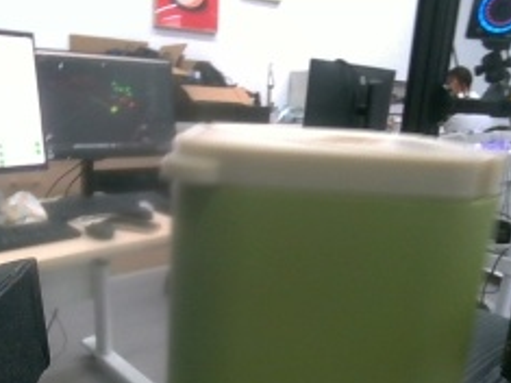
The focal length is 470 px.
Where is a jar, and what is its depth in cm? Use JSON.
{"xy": [322, 307], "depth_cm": 7.9}
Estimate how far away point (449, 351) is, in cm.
8.2
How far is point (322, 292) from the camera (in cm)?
7.8
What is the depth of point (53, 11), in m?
2.58
